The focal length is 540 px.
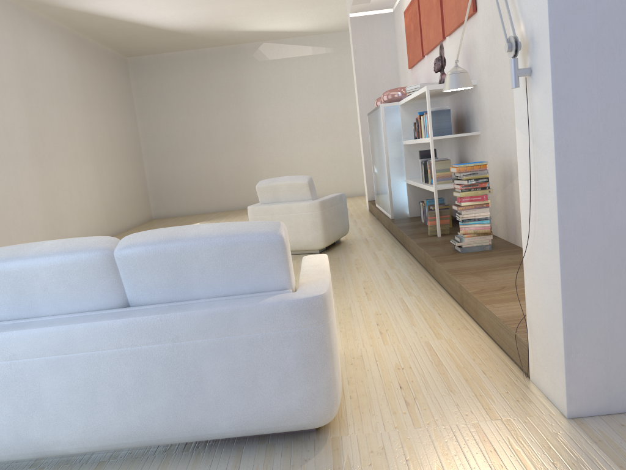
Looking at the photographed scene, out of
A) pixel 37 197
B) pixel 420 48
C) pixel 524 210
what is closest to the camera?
pixel 524 210

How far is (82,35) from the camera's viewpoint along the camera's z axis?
9.58m

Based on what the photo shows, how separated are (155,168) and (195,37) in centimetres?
308

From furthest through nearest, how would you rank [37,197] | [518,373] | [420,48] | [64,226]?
1. [64,226]
2. [37,197]
3. [420,48]
4. [518,373]

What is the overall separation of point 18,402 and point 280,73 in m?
10.7

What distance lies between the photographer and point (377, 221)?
307 inches

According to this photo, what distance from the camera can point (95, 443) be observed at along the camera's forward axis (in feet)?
6.70

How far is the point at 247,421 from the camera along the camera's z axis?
6.61 ft

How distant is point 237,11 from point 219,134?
3383mm

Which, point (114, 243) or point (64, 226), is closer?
point (114, 243)

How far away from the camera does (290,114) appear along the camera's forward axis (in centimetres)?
1203

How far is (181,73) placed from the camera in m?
11.9

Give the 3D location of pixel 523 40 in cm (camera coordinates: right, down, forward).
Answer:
(79, -73, 202)

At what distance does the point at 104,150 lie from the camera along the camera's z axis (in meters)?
9.96

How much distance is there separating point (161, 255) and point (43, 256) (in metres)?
0.44

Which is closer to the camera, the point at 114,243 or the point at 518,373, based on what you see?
the point at 114,243

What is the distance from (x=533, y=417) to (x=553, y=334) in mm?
323

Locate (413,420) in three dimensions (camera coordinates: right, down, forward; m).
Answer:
(0.39, 0.73, 2.13)

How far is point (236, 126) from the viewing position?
12075 mm

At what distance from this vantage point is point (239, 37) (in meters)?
11.1

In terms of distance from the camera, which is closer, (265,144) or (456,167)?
(456,167)

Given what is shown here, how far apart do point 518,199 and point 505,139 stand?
19.8 inches

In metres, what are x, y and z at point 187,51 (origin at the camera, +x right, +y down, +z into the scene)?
(-2.74, -4.00, 11.83)
